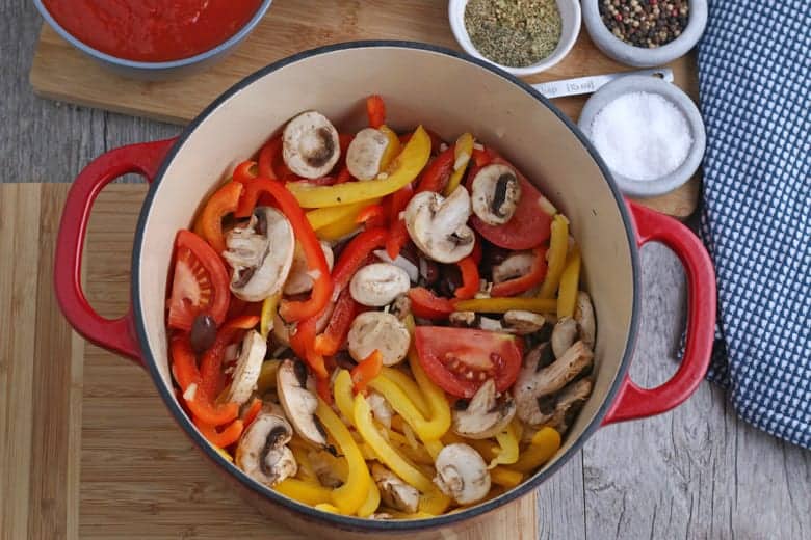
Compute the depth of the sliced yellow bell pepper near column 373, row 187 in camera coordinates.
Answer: 85.8 cm.
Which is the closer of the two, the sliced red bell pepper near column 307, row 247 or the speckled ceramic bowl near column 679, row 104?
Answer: The sliced red bell pepper.
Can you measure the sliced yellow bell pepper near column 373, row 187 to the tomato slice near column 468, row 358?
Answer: 10.4 cm.
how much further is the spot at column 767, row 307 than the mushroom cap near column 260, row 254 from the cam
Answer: 16.8 cm.
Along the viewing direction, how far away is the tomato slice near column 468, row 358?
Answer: 84.1 cm.
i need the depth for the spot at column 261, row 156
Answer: 88.0 cm.
